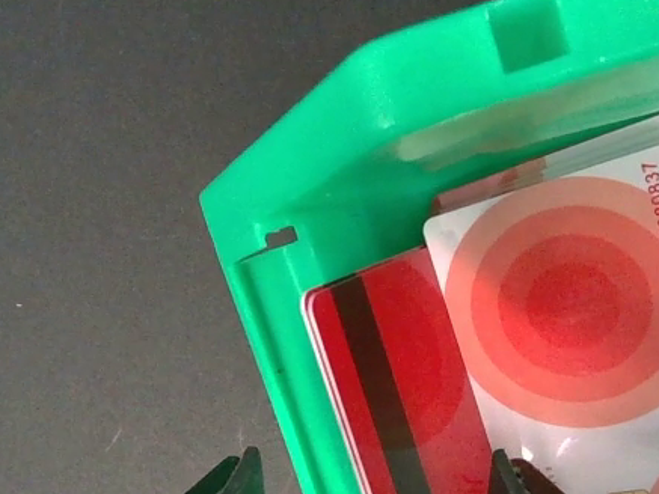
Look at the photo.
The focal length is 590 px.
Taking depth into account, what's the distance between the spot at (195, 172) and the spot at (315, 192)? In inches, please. 2.7 in
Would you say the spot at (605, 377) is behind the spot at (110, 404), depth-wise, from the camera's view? no
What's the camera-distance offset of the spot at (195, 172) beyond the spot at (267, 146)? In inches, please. 2.4 in
